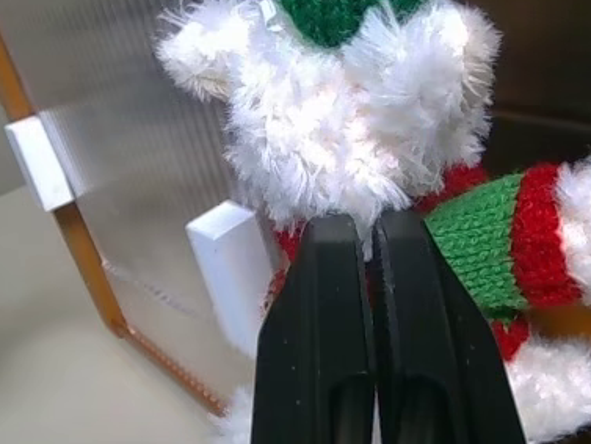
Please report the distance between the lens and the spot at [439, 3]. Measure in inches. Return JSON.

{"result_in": 4.1}

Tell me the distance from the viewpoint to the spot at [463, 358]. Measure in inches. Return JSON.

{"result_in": 2.9}

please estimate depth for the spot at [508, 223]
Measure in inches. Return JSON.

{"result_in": 4.2}

